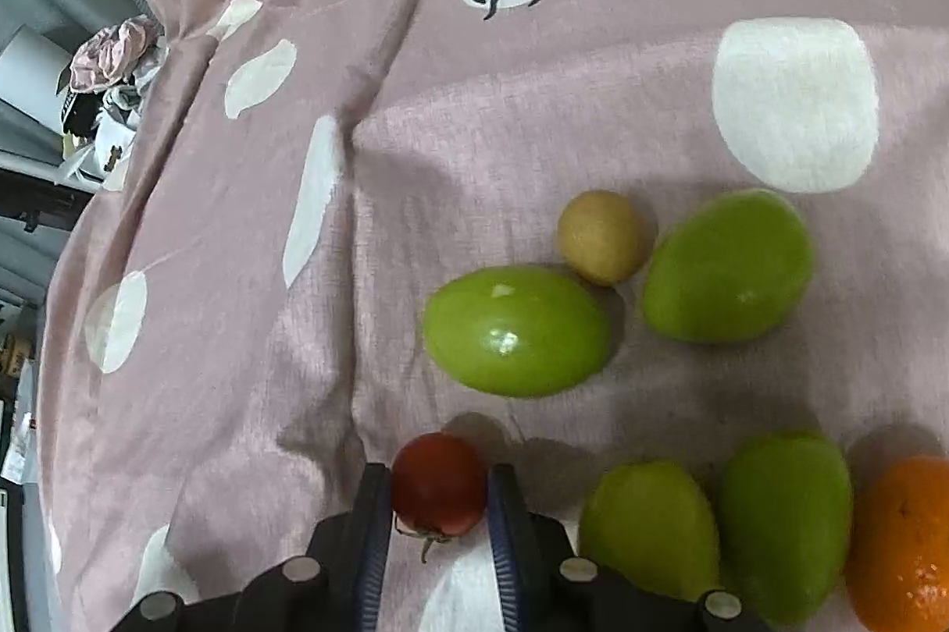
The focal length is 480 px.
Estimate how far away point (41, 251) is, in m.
1.33
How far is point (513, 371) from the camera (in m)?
0.11
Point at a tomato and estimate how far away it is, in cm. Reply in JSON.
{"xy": [441, 486], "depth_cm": 11.9}
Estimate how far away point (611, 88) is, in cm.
12.9
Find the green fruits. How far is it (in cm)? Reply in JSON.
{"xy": [519, 330], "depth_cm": 11.1}
